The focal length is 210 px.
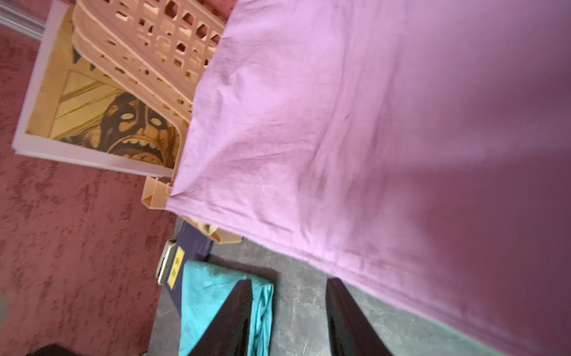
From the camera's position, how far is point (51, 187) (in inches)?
18.47

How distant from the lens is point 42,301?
48.5 centimetres

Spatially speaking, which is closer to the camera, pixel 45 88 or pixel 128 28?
pixel 128 28

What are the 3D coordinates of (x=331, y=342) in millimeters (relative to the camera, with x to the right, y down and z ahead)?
(20, 66, 91)

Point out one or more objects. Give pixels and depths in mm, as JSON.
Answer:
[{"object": "lilac pants", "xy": [378, 134], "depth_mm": 134}]

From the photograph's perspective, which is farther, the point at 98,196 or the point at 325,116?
the point at 98,196

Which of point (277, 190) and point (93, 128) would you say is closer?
point (277, 190)

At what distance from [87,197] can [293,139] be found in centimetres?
60.8

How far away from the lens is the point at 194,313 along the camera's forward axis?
0.41 m

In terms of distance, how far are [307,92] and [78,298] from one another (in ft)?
2.40

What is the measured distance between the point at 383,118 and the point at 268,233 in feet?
0.36

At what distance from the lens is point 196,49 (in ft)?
1.03

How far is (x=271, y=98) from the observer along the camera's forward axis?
7.53 inches

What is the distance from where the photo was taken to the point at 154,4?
0.27 metres

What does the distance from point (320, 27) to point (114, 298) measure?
776 mm

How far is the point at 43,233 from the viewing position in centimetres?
46.7

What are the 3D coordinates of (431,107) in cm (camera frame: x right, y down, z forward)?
(8.7, -3.9, 12.4)

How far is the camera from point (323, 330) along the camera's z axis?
10.50 inches
